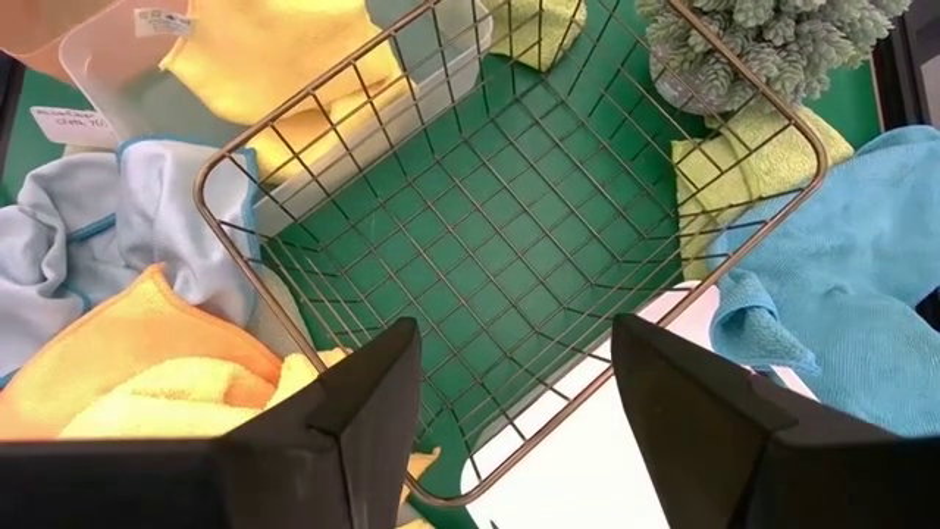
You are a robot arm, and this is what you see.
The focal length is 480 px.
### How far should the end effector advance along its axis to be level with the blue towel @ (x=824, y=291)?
205 millimeters

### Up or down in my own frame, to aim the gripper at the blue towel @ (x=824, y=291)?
down

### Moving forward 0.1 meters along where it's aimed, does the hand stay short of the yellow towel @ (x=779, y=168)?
yep

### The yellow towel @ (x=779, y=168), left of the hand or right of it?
right

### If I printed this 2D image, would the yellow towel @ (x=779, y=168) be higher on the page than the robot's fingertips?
yep

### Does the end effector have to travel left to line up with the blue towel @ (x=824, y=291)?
nope

